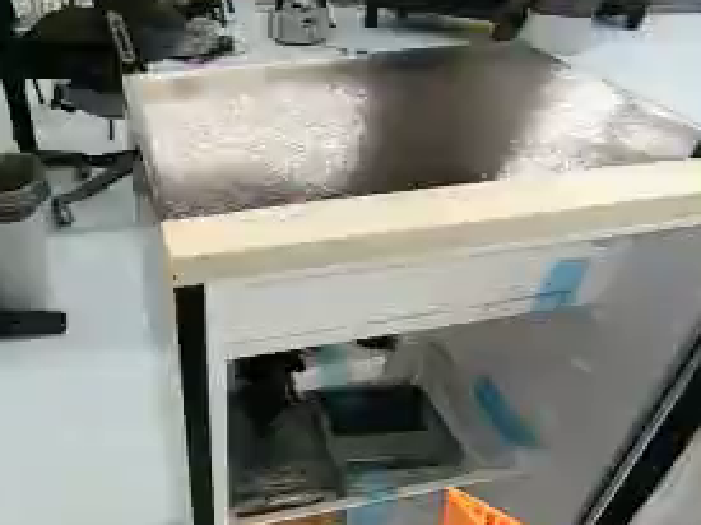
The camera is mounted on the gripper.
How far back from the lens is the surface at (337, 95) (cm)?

The depth is 62.0 cm.

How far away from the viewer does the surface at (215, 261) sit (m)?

The surface at (215, 261) sits about 0.372 m away.

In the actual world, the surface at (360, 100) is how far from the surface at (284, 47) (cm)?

Around 344.7 cm.

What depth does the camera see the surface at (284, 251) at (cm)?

38.8 cm.

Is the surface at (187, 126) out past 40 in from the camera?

No

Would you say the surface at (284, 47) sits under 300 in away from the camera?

Yes

